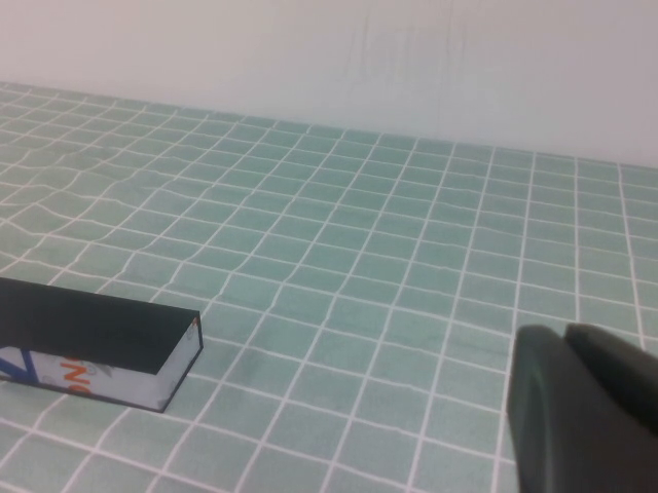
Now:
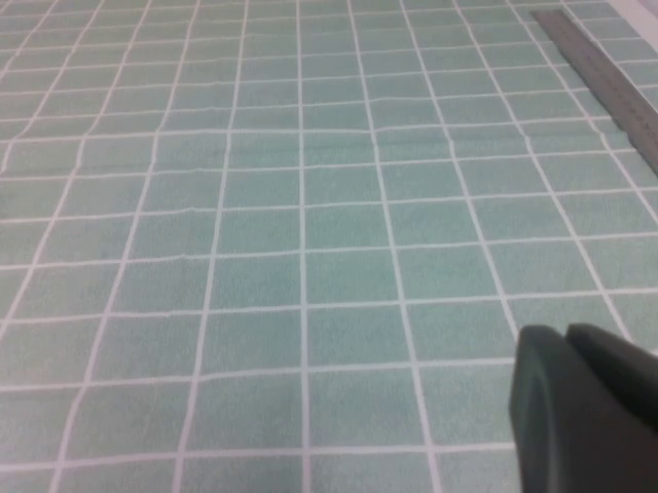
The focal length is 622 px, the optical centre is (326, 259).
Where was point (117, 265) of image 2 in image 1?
[345, 420]
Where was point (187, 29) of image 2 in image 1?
[428, 208]
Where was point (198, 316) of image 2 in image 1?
[402, 491]
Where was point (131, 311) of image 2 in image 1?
[350, 467]
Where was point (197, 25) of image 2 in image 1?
[437, 206]
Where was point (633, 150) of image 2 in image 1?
out of view
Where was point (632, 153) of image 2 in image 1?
out of view
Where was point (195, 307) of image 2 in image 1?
[400, 481]
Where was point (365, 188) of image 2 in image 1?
hidden
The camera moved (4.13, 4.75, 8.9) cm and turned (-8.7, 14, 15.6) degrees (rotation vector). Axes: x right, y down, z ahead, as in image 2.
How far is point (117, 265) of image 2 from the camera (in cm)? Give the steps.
Match in image 1: (345, 420)
Lens distortion: small
Without the rotation = (345, 420) rotated by (8.7, -14, -15.6) degrees = (224, 334)
Disparity in x = 224 - 117 = 107 px
Pixels from centre = 224 - 326 = -102 px
Depth = (focal length * move right - pixels from centre * move ahead) / disparity = (622 * 4.13 - (-102) * 8.9) / 107 = (2568.86 - (-907.8)) / 107 = 3476.66 / 107 = 32.5 cm
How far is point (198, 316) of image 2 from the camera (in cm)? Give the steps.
Match in image 1: (402, 491)
Lens distortion: small
Without the rotation = (402, 491) rotated by (8.7, -14, -15.6) degrees = (295, 380)
Disparity in x = 295 - 198 = 97 px
Pixels from centre = 295 - 326 = -31 px
Depth = (focal length * move right - pixels from centre * move ahead) / disparity = (622 * 4.13 - (-31) * 8.9) / 97 = (2568.86 - (-275.9)) / 97 = 2844.76 / 97 = 29.3 cm
